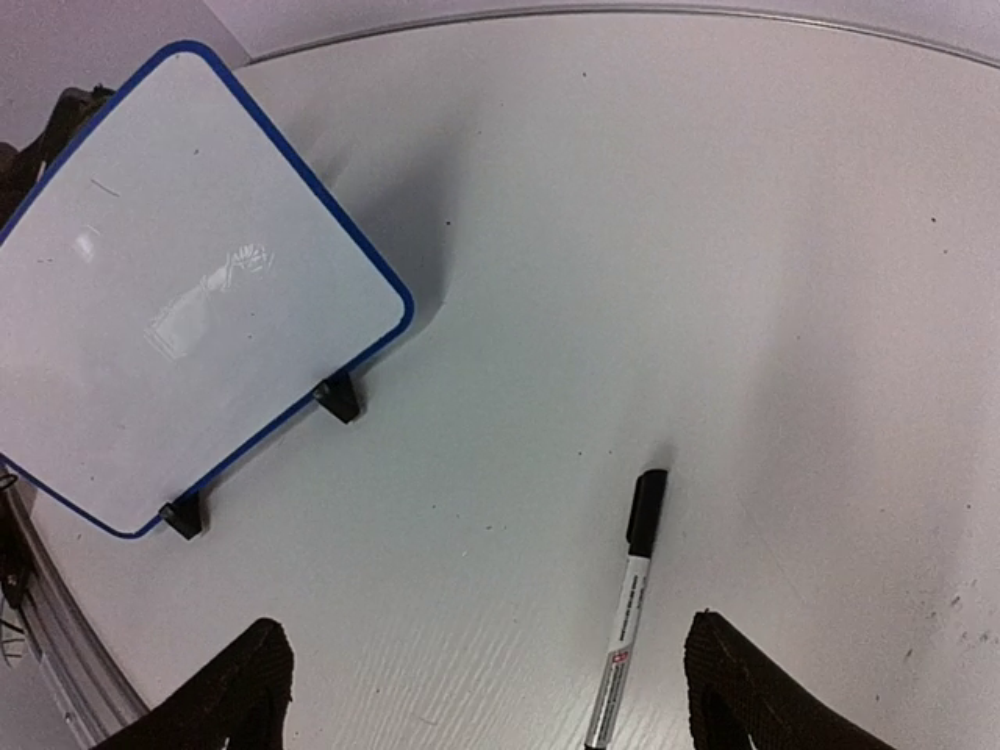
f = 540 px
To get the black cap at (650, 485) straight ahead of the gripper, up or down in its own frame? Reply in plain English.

For pointing at the black cap at (650, 485), the required vertical shift in the end effector's frame is down.

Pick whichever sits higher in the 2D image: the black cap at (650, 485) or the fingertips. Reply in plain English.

The black cap at (650, 485) is higher in the 2D image.

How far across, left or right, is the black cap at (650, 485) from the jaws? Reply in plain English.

Roughly 7.6 centimetres to the right for the black cap at (650, 485).

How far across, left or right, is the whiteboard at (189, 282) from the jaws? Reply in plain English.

Roughly 15.9 centimetres to the left for the whiteboard at (189, 282).

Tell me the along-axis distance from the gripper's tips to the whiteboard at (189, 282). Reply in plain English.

18.8 centimetres more.

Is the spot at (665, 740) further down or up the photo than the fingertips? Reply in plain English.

In the photo, the spot at (665, 740) appears further down.

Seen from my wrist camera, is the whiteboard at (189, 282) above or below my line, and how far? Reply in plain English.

2.0 centimetres up.

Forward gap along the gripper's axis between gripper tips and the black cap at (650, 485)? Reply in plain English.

Roughly 13.4 centimetres ahead of the tips.

